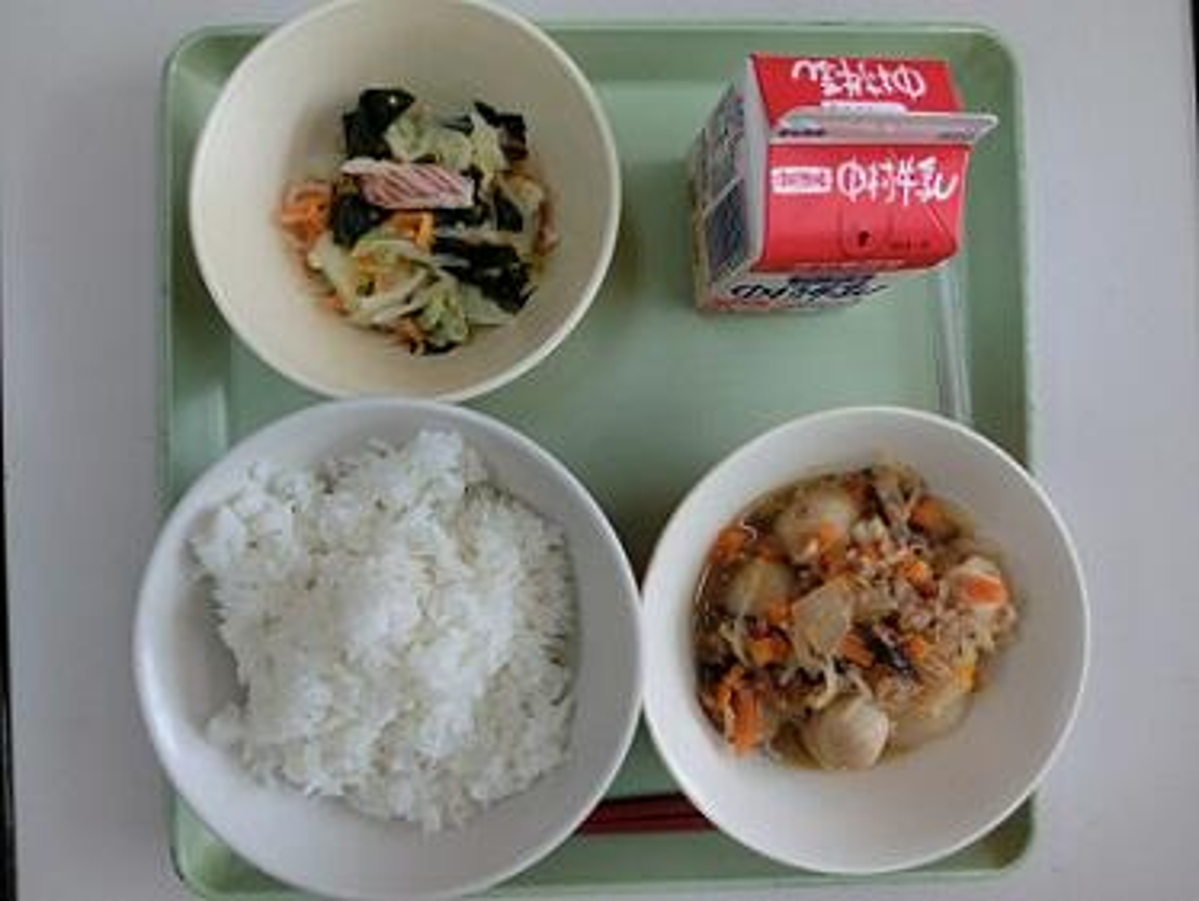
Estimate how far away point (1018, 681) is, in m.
0.260
